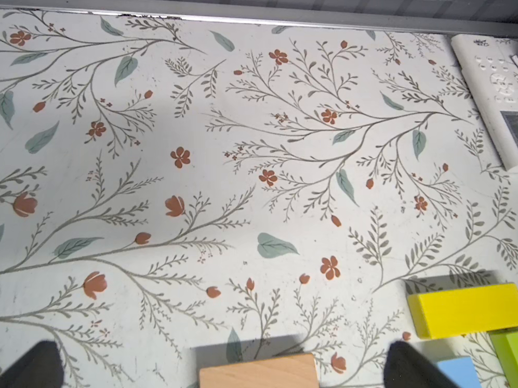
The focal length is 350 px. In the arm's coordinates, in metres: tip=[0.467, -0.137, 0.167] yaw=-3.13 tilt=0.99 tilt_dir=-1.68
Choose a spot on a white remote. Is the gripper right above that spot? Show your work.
White remote: pixel (496, 81)
Going straight down, the gripper lands at: (177, 363)
Gap right in the image: about 0.319 m
Gap up in the image: about 0.243 m
Image right, in the arm's axes = (cos(yaw), sin(yaw)) = (cos(-3.13), sin(-3.13)) = (-1.000, -0.012)
Image up, in the arm's axes = (-sin(yaw), cos(yaw)) = (0.012, -1.000)
Move = gap right * image right + gap up * image up = 0.319 * (-1.000, -0.012) + 0.243 * (0.012, -1.000) = (-0.316, -0.247) m
Goal = tip + move = (0.467, -0.137) + (-0.316, -0.247) = (0.151, -0.384) m
Distance to move = sqrt((-0.316)^2 + (-0.247)^2) = 0.401 m
Lined up (within 0.02 m)? 0.401 >= 0.02, so no
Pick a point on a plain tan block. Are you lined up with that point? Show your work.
Plain tan block: pixel (278, 382)
Going straight down, the gripper lands at: (177, 363)
Gap right in the image: about 0.063 m
Gap up in the image: about -0.010 m
Image right, in the arm's axes = (cos(yaw), sin(yaw)) = (cos(-3.13), sin(-3.13)) = (-1.000, -0.012)
Image up, in the arm's axes = (-sin(yaw), cos(yaw)) = (0.012, -1.000)
Move = gap right * image right + gap up * image up = 0.063 * (-1.000, -0.012) + (-0.010) * (0.012, -1.000) = (-0.063, 0.009) m
Goal = tip + move = (0.467, -0.137) + (-0.063, 0.009) = (0.404, -0.128) m
Distance to move = sqrt((-0.063)^2 + 0.009^2) = 0.064 m
Lined up (within 0.02 m)? 0.064 >= 0.02, so no
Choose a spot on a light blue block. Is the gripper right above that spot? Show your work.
Light blue block: pixel (462, 364)
Going straight down, the gripper lands at: (177, 363)
Gap right in the image: about 0.196 m
Gap up in the image: about -0.001 m
Image right, in the arm's axes = (cos(yaw), sin(yaw)) = (cos(-3.13), sin(-3.13)) = (-1.000, -0.012)
Image up, in the arm's axes = (-sin(yaw), cos(yaw)) = (0.012, -1.000)
Move = gap right * image right + gap up * image up = 0.196 * (-1.000, -0.012) + (-0.001) * (0.012, -1.000) = (-0.196, -0.001) m
Goal = tip + move = (0.467, -0.137) + (-0.196, -0.001) = (0.271, -0.138) m
Distance to move = sqrt((-0.196)^2 + (-0.001)^2) = 0.196 m
Lined up (within 0.02 m)? 0.196 >= 0.02, so no
